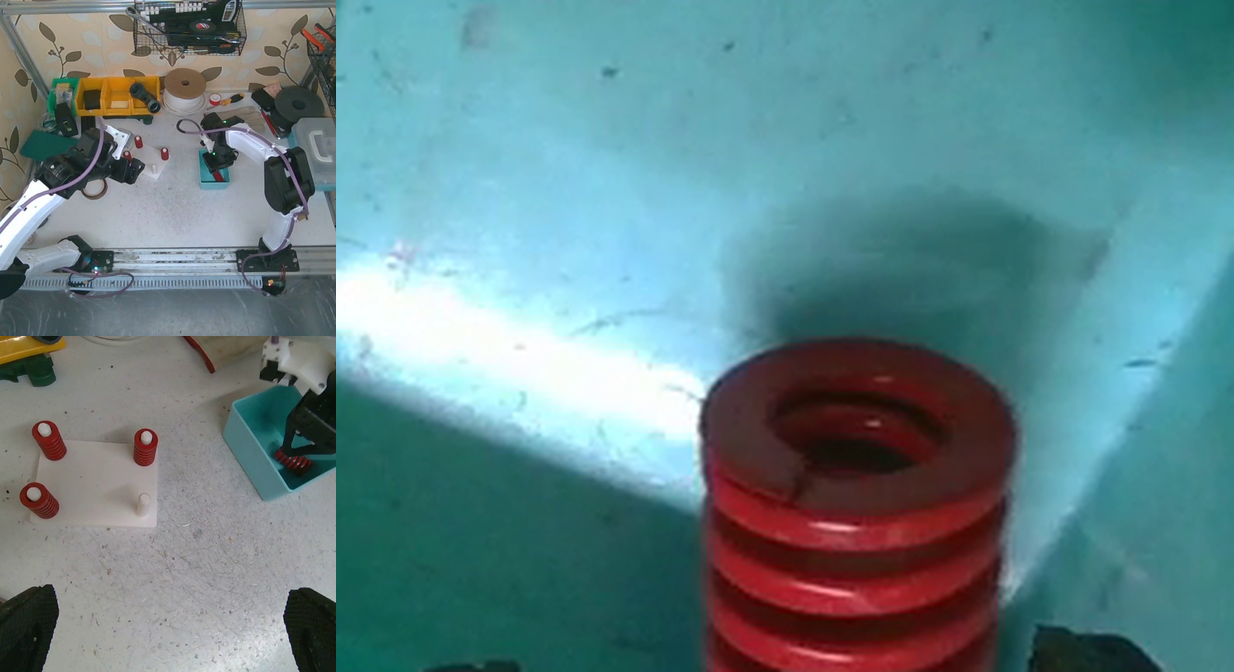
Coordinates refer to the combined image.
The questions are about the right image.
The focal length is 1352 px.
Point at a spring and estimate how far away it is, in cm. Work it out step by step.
Pixel: (853, 621)
Edges: (704, 629), (995, 629)
Size in the image = 995 - 704 = 291 px
True size ≈ 2.8 cm
Distance from the camera = focal length * true size / size in the image = 1352 * 2.8 / 291 = 13.0 cm
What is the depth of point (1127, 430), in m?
0.145
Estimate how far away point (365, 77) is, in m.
0.129
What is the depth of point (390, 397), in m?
0.143
